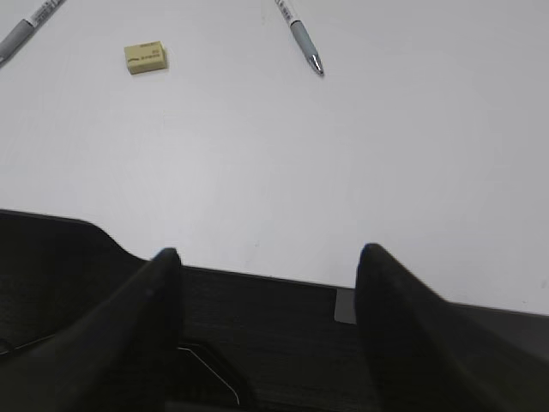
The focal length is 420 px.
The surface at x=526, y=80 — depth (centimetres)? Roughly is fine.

Somewhere near 37 centimetres.

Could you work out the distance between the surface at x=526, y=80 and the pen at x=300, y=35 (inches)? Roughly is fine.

About 8 inches, straight-line.

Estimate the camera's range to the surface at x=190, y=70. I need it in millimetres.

The surface at x=190, y=70 sits about 371 millimetres away.

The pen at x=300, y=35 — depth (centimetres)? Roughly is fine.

37 centimetres or so.

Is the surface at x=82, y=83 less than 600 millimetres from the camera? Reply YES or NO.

YES

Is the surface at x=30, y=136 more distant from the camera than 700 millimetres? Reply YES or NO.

NO

